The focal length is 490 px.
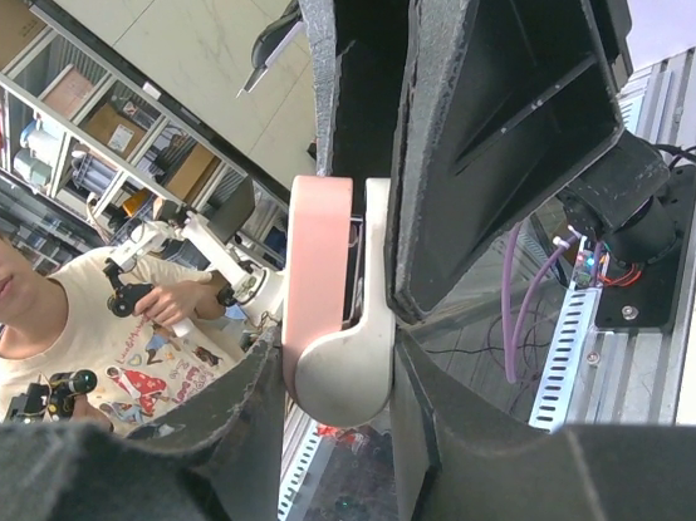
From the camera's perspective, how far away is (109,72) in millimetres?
2153

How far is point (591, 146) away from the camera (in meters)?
0.138

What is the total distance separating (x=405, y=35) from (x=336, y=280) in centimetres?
8.6

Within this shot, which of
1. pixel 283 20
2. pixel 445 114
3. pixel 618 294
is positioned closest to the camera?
pixel 445 114

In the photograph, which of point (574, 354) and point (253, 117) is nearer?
point (574, 354)

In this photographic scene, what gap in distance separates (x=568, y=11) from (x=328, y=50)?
0.065 m

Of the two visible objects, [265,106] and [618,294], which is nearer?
[618,294]

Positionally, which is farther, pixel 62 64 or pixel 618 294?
pixel 62 64

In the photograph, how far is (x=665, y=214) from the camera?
46.9cm

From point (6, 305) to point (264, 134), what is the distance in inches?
73.71

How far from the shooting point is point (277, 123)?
256.8cm

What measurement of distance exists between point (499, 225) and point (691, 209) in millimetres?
461

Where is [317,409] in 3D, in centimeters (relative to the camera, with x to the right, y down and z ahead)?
(-0.5, 2.5, 8.2)

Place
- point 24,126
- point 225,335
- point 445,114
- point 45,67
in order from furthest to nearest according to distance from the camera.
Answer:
point 24,126 > point 45,67 > point 225,335 > point 445,114

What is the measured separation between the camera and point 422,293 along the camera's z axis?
12.3 cm

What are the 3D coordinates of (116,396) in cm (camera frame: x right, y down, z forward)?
(-42.8, 25.1, 88.8)

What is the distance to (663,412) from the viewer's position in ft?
1.310

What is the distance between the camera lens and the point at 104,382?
885 mm

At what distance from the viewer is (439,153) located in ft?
0.390

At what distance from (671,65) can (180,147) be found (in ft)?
7.318

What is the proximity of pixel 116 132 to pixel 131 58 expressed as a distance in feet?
1.091

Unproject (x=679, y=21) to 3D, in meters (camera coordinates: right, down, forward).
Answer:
(0.407, -0.293, 0.607)

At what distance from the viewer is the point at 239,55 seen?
243.2cm
